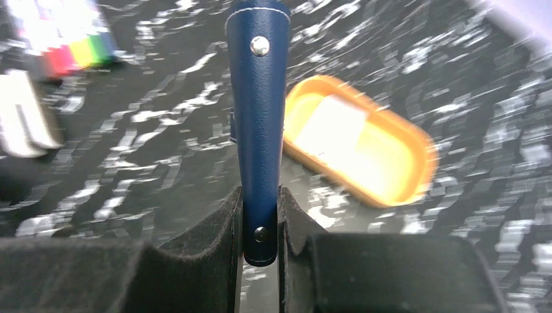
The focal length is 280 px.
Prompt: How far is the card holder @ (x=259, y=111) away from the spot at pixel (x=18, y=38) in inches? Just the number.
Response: 17.9

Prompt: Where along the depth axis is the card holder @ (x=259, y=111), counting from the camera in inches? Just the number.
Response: 4.1

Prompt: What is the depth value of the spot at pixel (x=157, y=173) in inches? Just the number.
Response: 13.5

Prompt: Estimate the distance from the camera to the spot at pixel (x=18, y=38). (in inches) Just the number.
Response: 14.7

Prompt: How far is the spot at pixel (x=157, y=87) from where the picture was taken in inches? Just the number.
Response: 14.6

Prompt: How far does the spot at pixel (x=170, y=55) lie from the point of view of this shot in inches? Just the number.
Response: 15.2

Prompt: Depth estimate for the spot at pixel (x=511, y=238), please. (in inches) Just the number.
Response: 14.1

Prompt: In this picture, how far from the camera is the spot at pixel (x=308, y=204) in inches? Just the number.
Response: 13.7

